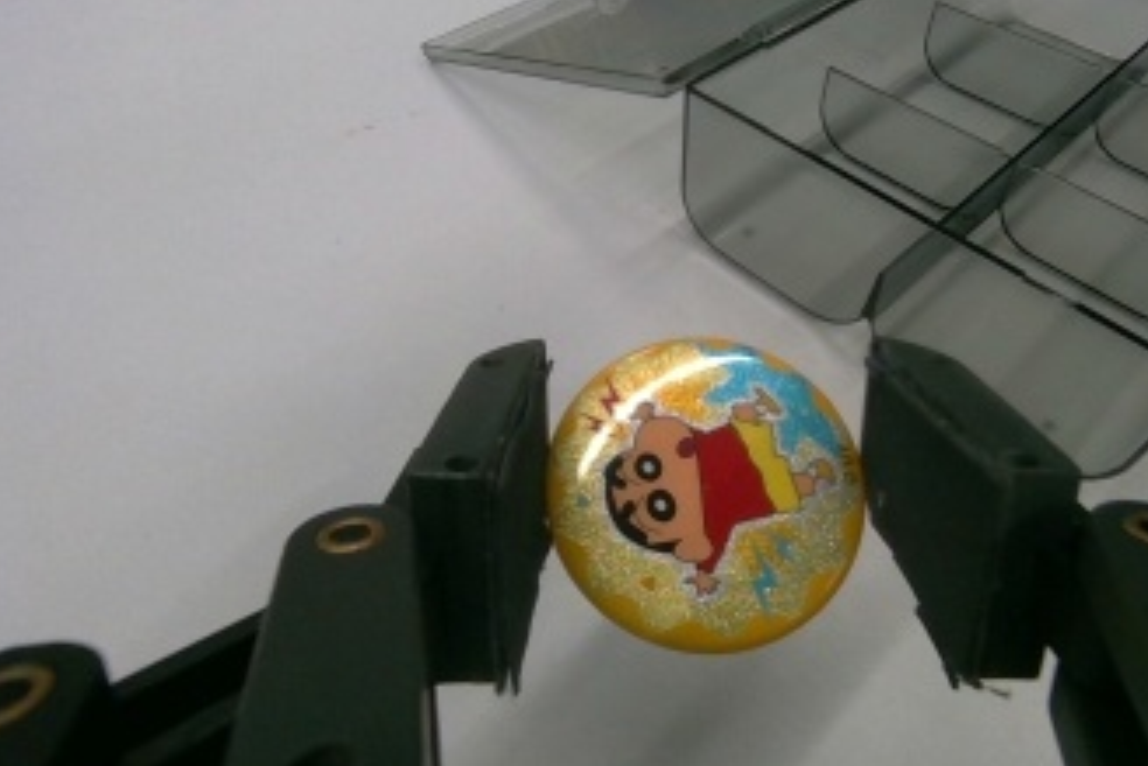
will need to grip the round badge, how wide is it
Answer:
Around 37 mm across.
